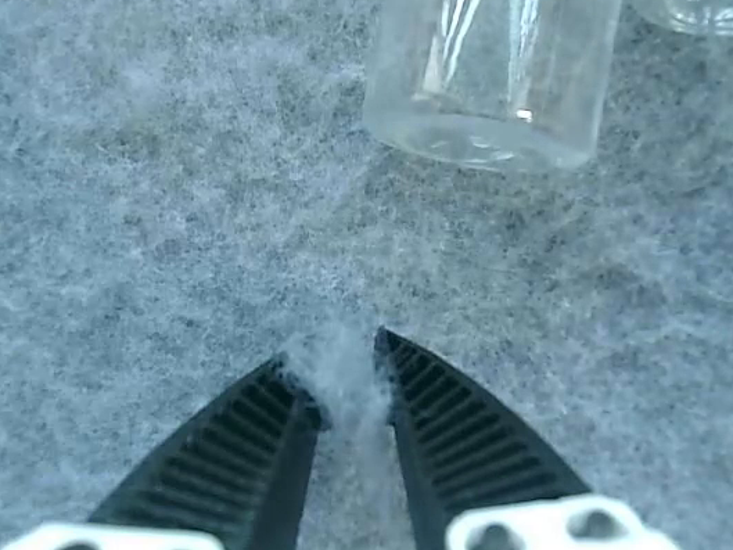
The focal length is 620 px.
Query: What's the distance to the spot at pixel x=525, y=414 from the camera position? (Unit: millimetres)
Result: Maybe 131 mm.
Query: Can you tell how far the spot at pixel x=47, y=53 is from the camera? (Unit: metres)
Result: It's 0.139 m away.
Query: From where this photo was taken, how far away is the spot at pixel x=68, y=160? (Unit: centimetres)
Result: I'd say 13.9 cm.
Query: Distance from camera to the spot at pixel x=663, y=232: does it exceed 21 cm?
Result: No
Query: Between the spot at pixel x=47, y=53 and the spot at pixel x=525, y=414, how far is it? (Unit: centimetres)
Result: Estimated: 13.1 cm.
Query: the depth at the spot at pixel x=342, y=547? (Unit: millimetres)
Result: 134 mm, roughly.
